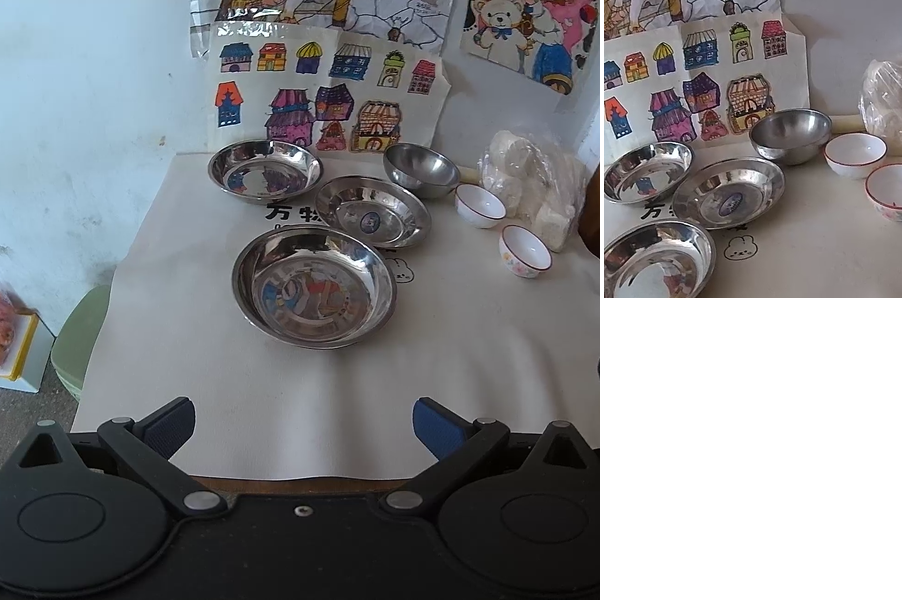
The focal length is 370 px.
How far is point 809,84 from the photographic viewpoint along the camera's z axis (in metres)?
0.604

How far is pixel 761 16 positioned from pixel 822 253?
1.201 ft

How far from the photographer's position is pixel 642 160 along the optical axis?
0.643 meters

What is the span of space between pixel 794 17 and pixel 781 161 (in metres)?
0.227

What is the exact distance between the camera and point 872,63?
0.508 meters

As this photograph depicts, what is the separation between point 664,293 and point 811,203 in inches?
8.57

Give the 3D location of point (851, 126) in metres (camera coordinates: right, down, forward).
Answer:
(0.162, -0.040, 0.599)

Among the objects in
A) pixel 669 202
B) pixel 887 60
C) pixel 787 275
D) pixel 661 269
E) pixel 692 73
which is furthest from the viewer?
pixel 692 73

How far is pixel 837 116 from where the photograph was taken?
619mm

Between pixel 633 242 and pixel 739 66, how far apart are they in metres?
0.320

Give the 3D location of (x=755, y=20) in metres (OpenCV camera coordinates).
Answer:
(-0.001, -0.203, 0.556)

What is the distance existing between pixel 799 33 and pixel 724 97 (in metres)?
0.162

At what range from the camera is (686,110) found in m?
0.638

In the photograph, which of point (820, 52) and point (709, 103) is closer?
point (820, 52)

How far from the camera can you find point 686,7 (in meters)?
0.551

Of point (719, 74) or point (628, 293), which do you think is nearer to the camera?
point (628, 293)

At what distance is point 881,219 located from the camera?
420 mm

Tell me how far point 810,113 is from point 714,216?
0.228 m

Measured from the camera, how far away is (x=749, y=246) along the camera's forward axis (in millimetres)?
431

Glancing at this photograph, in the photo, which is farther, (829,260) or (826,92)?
(826,92)

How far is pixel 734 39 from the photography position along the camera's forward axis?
57.4 centimetres

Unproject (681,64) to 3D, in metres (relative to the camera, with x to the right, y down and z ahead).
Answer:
(-0.120, -0.142, 0.596)

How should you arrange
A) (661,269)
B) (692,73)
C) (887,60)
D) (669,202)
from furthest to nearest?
1. (692,73)
2. (669,202)
3. (887,60)
4. (661,269)
